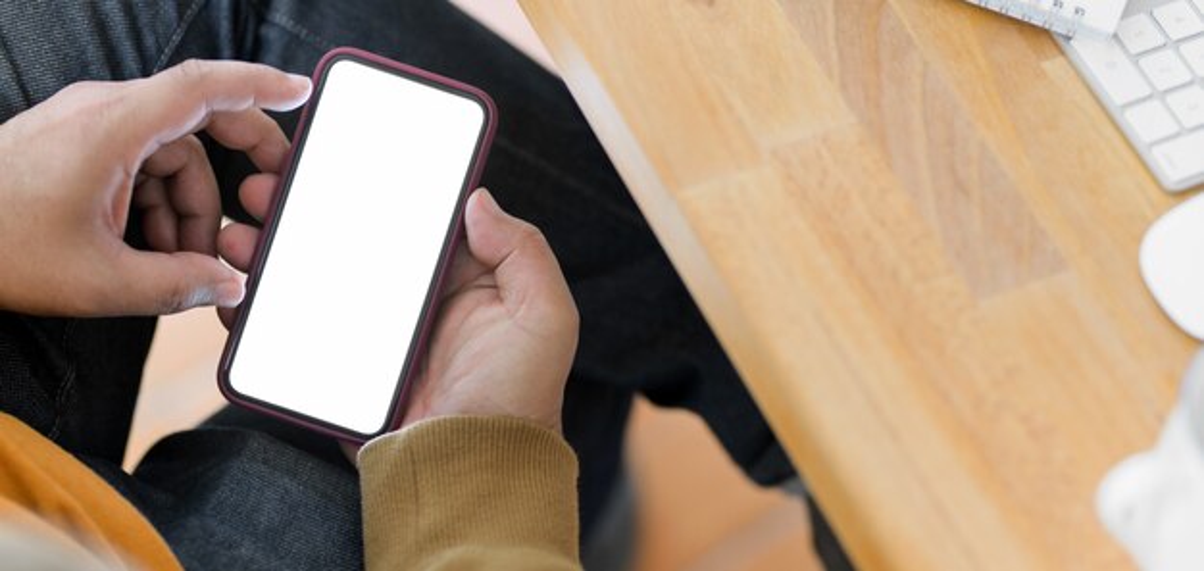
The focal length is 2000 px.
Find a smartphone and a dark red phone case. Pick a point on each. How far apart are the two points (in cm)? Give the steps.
Smartphone: at (356, 245), depth: about 76.2 cm
Dark red phone case: at (441, 268), depth: about 74.8 cm
Difference in the image plane: about 3.5 cm
Depth difference = 76.2 - 74.8 = 1.4 cm
Straight-line distance = sqrt(difference in the image plane^2 + depth difference^2) = sqrt(3.5^2 + 1.4^2) = 3.8 cm
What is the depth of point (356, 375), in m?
0.758
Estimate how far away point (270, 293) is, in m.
0.759
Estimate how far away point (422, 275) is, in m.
0.755
